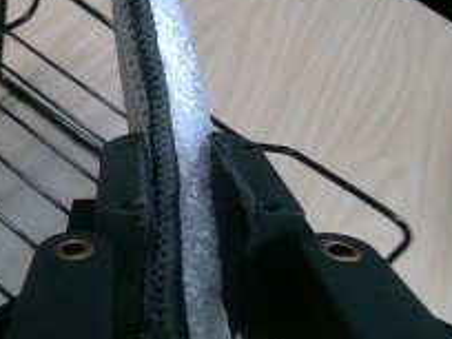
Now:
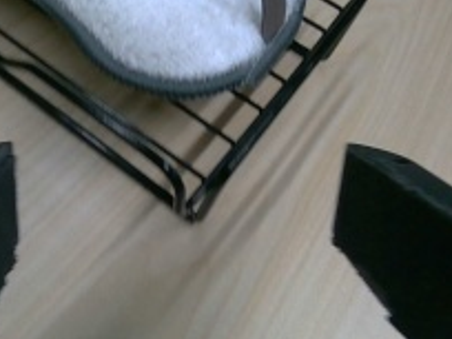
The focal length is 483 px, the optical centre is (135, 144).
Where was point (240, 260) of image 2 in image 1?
out of view
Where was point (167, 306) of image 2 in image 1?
out of view
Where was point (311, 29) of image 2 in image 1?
hidden
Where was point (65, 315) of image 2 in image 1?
out of view
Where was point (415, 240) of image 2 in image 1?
on the gripper
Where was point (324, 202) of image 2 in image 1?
out of view
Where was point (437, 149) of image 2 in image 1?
out of view
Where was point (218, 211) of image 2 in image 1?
out of view
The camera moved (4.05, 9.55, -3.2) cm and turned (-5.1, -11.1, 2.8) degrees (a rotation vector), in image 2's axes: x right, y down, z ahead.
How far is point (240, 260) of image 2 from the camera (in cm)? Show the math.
In image 1: out of view, so can't triangulate
Depth ≈ 17.6 cm
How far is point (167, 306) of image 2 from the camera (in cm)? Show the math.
In image 1: out of view, so can't triangulate
Depth ≈ 16.5 cm
